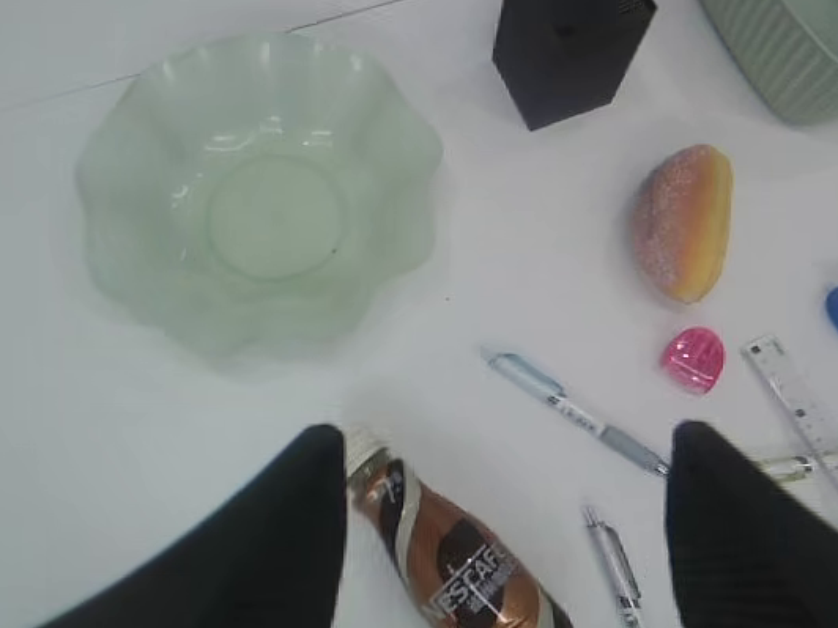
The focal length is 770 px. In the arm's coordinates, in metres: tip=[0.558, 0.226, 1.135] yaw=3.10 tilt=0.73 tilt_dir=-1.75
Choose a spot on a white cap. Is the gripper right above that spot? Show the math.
White cap: pixel (361, 443)
Where the gripper would land: (424, 539)
Error right in the picture ≈ -0.038 m
Error up in the picture ≈ 0.052 m
Picture right, in the arm's axes = (cos(yaw), sin(yaw)) = (cos(3.10), sin(3.10)) = (-0.999, 0.042)
Picture up, in the arm's axes = (-sin(yaw), cos(yaw)) = (-0.042, -0.999)
Move = error right × picture right + error up × picture up = -0.038 × (-0.999, 0.042) + 0.052 × (-0.042, -0.999) = (0.036, -0.054) m
New position = tip + move = (0.558, 0.226) + (0.036, -0.054) = (0.594, 0.172) m
Length of the move = √(0.036² + (-0.054)²) = 0.065 m
Lined up (within 0.02 m)? 0.065 ≥ 0.02, so no
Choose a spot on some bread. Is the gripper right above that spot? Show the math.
Bread: pixel (684, 206)
Where the gripper would land: (424, 539)
Error right in the picture ≈ 0.159 m
Error up in the picture ≈ 0.206 m
Picture right, in the arm's axes = (cos(yaw), sin(yaw)) = (cos(3.10), sin(3.10)) = (-0.999, 0.042)
Picture up, in the arm's axes = (-sin(yaw), cos(yaw)) = (-0.042, -0.999)
Move = error right × picture right + error up × picture up = 0.159 × (-0.999, 0.042) + 0.206 × (-0.042, -0.999) = (-0.167, -0.199) m
New position = tip + move = (0.558, 0.226) + (-0.167, -0.199) = (0.391, 0.027) m
Length of the move = √((-0.167)² + (-0.199)²) = 0.260 m
Lined up (within 0.02 m)? 0.260 ≥ 0.02, so no
